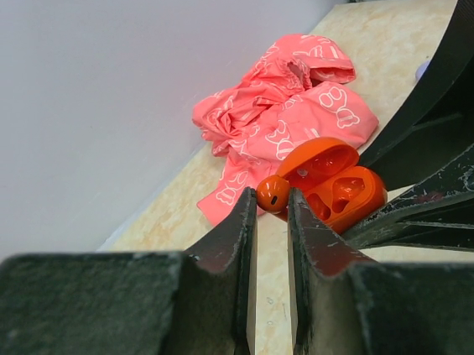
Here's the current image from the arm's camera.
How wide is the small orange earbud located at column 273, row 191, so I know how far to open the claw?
Around 1.4 cm
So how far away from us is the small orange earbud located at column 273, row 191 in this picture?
Around 13.7 cm
